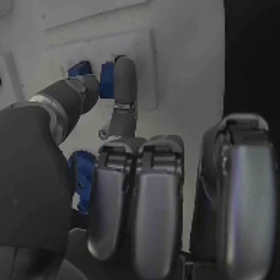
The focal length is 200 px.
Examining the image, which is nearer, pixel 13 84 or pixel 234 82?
pixel 234 82

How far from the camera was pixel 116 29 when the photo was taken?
146 mm

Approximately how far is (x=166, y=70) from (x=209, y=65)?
0.109 ft

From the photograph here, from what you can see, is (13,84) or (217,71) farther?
(13,84)

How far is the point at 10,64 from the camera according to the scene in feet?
0.652

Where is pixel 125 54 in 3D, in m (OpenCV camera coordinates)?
(-0.010, -0.052, 0.145)

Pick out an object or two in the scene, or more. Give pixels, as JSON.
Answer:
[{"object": "small blue peg", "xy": [108, 77]}]

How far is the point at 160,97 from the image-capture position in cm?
16.3

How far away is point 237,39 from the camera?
0.416 feet

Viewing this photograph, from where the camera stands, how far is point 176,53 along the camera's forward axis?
14.1cm

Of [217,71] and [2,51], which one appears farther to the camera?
[2,51]

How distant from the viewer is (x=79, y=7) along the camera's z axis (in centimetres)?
13.7

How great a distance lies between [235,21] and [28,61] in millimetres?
210

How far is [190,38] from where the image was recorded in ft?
0.436

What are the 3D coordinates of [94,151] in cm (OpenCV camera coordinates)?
(-5.1, 1.1, 22.0)

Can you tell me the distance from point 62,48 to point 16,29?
0.260ft

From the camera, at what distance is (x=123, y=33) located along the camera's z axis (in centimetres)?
13.8

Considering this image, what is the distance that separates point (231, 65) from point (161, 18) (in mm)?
58
